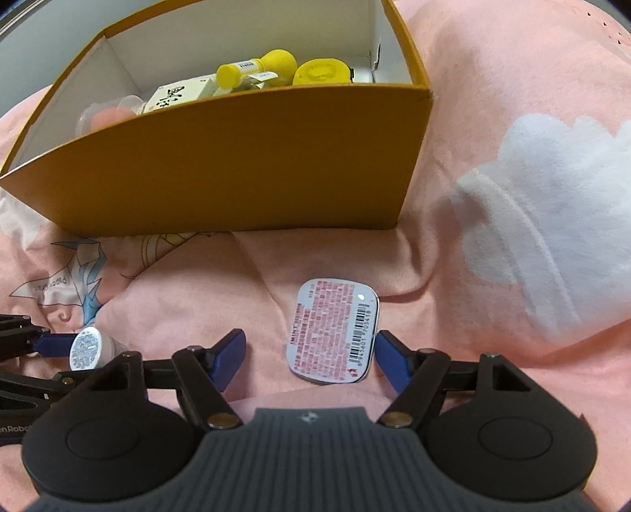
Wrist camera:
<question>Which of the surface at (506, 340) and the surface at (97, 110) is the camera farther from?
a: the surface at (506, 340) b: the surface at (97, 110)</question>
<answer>b</answer>
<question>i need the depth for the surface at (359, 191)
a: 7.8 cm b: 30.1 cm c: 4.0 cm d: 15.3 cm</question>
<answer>d</answer>
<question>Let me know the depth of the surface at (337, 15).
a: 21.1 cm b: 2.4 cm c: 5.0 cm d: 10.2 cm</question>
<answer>a</answer>
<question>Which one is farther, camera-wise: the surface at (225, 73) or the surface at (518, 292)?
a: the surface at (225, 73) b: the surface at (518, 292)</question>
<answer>a</answer>
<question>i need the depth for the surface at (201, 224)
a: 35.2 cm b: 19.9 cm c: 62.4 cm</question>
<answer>b</answer>
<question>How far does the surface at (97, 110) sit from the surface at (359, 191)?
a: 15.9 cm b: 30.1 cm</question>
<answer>b</answer>
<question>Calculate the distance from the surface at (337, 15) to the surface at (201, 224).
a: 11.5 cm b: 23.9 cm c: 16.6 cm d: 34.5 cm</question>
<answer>b</answer>
